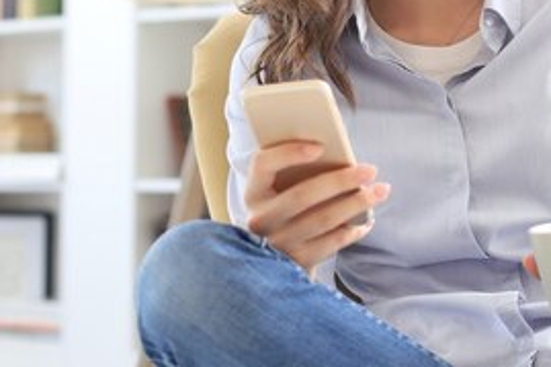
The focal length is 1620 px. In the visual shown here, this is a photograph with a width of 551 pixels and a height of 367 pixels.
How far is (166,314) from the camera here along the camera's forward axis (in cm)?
136

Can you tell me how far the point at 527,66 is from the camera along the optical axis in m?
1.58

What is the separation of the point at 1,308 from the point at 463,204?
9.61ft

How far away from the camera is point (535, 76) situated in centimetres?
157

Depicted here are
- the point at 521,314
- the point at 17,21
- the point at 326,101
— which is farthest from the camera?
the point at 17,21

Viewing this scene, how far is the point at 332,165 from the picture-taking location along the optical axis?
53.3 inches

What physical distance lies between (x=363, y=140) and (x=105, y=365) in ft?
7.99

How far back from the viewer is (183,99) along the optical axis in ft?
12.6

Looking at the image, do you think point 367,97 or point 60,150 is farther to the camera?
point 60,150

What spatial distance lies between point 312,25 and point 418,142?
164mm

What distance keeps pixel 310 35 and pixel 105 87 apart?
2.34 meters

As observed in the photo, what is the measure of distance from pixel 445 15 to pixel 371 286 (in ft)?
0.97

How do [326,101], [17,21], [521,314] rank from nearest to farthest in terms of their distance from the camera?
[326,101] < [521,314] < [17,21]

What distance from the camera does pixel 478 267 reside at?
1585mm

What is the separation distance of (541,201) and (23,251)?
293 cm

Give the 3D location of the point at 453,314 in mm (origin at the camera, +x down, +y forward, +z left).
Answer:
(124, 1533, -168)

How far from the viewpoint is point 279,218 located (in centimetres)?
139

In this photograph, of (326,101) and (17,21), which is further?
(17,21)

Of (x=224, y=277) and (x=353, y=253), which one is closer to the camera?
(x=224, y=277)

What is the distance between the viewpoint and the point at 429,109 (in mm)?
1591

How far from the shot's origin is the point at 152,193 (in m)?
3.90

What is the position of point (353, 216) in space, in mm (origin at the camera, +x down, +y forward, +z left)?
(28, 1380, -66)

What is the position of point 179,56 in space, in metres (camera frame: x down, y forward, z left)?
(-0.31, 3.92, 0.23)
